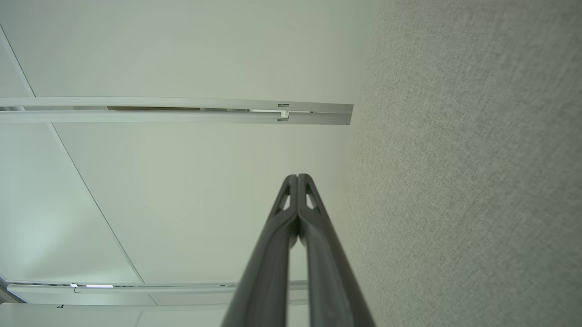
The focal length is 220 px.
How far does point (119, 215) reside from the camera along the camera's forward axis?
3.200 ft

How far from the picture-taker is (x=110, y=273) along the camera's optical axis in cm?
116.9

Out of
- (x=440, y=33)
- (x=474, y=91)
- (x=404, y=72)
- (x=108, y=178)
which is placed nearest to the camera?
(x=474, y=91)

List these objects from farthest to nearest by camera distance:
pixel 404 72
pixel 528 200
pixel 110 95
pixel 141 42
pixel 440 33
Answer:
pixel 110 95, pixel 141 42, pixel 404 72, pixel 440 33, pixel 528 200

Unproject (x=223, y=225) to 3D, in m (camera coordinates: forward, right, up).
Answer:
(1.034, -0.318, -0.292)

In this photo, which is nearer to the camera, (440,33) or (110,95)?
(440,33)

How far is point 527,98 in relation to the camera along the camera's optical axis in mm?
118

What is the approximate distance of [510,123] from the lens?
0.417 feet

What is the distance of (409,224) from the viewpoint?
0.218 meters

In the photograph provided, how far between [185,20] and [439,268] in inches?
28.91

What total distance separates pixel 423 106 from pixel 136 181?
101.0 centimetres

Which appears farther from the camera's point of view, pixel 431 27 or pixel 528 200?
pixel 431 27

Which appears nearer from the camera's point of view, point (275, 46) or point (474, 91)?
point (474, 91)

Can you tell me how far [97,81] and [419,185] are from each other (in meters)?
0.884

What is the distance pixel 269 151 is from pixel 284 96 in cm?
21.3

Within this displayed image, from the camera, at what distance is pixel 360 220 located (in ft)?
1.111

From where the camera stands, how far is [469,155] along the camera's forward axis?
15.4 cm

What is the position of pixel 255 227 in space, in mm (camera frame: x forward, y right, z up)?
(1038, -167, -298)

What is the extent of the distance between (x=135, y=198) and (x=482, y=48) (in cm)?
113.2

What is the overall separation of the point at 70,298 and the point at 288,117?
171.5 cm

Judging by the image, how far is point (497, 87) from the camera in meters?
0.135

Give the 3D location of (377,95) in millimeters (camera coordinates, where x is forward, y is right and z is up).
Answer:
(297, 114, 90)

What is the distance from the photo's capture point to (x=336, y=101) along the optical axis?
2.359 ft
